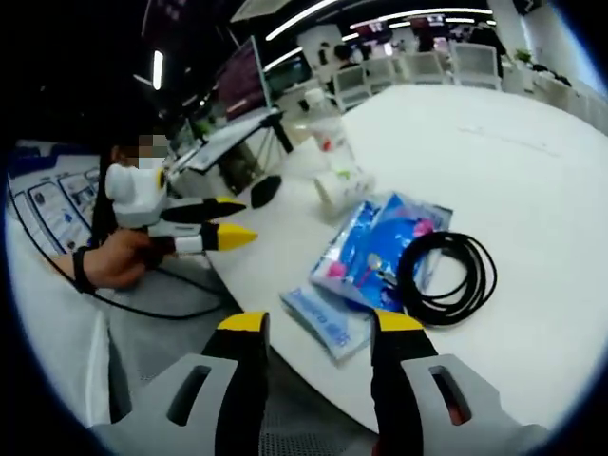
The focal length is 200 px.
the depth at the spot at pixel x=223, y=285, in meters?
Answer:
About 0.320 meters
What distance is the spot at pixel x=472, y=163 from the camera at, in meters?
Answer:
About 0.275 meters
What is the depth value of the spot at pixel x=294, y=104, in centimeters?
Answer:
About 377.9 centimeters
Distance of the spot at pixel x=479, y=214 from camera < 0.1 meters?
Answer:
No
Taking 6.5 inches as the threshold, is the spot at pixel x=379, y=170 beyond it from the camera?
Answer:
Yes
